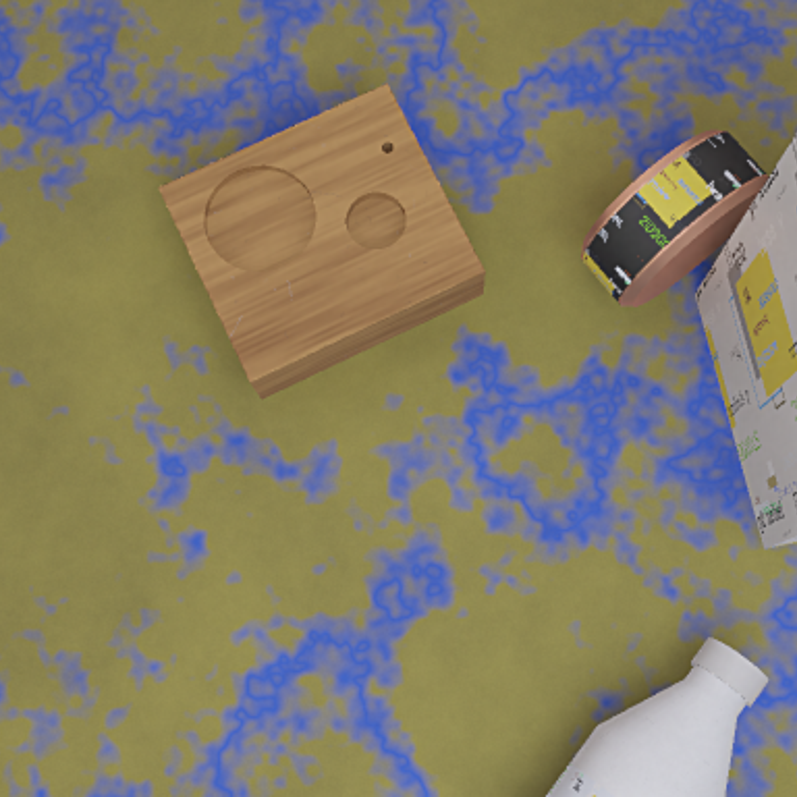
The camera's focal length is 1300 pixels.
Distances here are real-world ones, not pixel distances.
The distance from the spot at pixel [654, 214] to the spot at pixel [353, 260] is 136 millimetres.
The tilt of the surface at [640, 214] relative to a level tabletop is 33 deg.
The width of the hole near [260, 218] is 51 millimetres.
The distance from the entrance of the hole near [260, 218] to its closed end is 6 millimetres.
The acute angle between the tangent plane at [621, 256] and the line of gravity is 30 deg.
